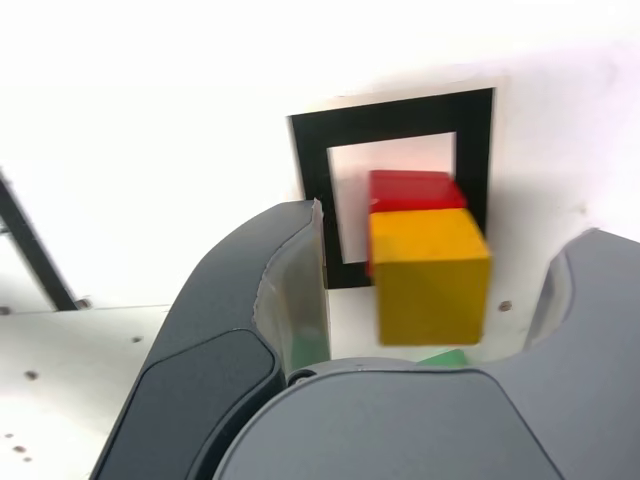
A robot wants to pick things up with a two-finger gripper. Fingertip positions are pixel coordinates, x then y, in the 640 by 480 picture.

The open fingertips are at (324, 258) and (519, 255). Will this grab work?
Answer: Yes

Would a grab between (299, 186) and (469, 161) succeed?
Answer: No

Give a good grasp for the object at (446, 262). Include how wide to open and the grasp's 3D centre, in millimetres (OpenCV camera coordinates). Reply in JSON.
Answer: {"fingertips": [[347, 259], [496, 253]], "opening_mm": 64, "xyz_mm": [45, 7, 171]}

